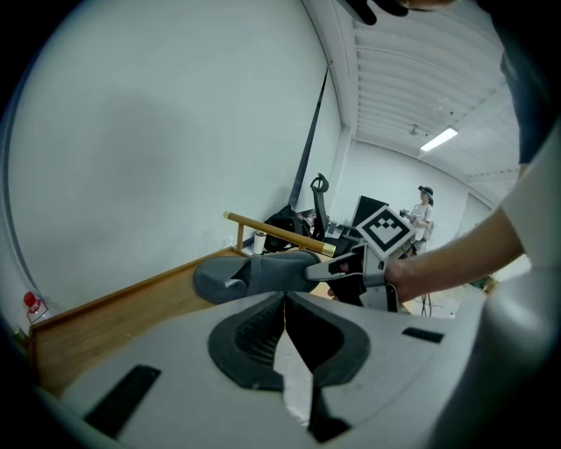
Q: Next: depth of the spot at column 378, row 186 minus depth of the spot at column 328, row 115. No need to be exact.
A: The spot at column 378, row 186 sits 162 centimetres further back.
Q: Next: depth of the spot at column 323, row 173 minus depth of the spot at column 323, row 237. No need to be exact.
A: The spot at column 323, row 173 sits 100 centimetres further back.
Q: Next: depth of the spot at column 365, row 192 minus depth of the spot at column 297, row 135. No need to be exact.
A: The spot at column 365, row 192 sits 221 centimetres further back.
